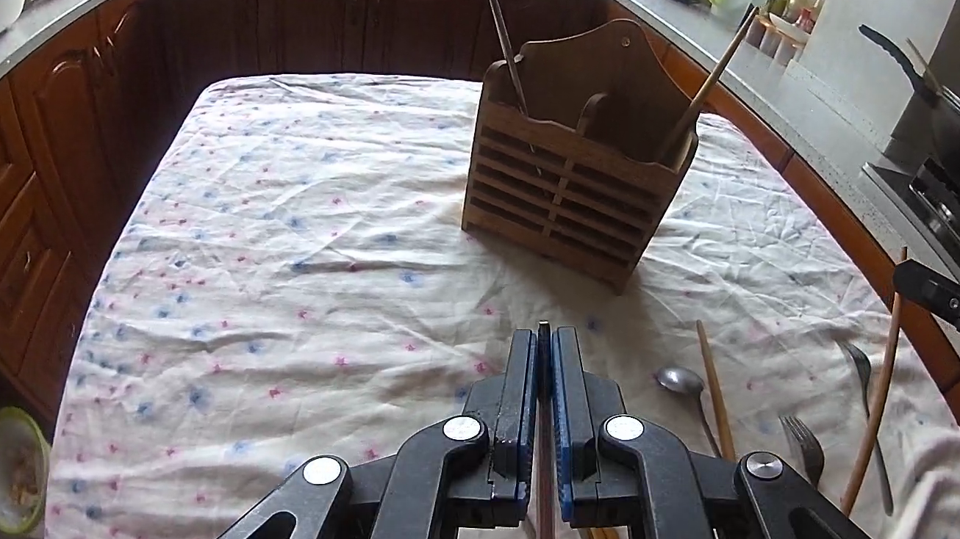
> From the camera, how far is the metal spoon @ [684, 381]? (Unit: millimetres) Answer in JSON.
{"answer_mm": 290}
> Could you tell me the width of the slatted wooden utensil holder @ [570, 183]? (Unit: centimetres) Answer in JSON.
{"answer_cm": 14.4}
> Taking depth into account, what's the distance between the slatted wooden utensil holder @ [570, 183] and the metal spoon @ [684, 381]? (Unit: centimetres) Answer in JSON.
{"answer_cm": 16.0}
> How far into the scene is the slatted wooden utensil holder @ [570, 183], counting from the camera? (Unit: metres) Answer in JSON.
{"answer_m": 0.313}
